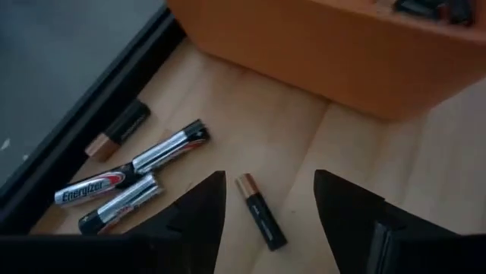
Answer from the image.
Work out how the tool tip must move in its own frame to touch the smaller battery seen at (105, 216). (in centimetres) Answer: 9 centimetres to the left; 3 centimetres down; 2 centimetres forward
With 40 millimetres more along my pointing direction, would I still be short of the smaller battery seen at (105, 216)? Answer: no
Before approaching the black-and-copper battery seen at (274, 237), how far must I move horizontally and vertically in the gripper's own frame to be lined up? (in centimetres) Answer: 1 centimetre to the right / 4 centimetres down
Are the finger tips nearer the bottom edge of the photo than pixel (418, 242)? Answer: no
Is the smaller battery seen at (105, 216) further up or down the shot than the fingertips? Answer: down
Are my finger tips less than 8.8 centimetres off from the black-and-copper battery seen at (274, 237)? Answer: yes
